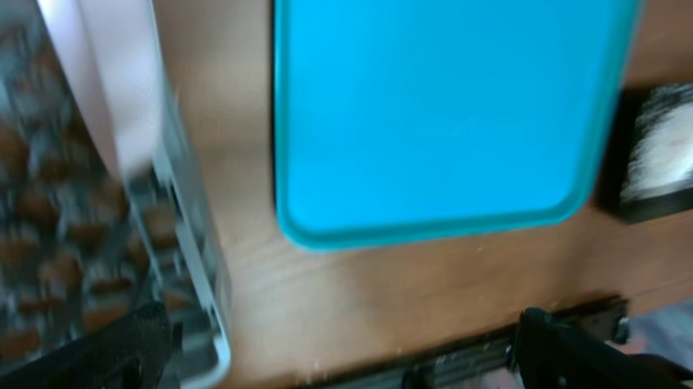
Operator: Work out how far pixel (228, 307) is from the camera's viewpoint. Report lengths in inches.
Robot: That's 14.3 inches.
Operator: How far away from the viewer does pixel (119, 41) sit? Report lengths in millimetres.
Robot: 189 millimetres, roughly.
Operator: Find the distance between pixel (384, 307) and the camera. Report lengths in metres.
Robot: Roughly 0.442 metres from the viewpoint.
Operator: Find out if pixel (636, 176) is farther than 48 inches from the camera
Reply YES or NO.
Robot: NO
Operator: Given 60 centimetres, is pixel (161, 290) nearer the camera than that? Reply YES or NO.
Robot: YES
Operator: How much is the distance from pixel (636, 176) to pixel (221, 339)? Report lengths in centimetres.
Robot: Somewhere around 59.4 centimetres.
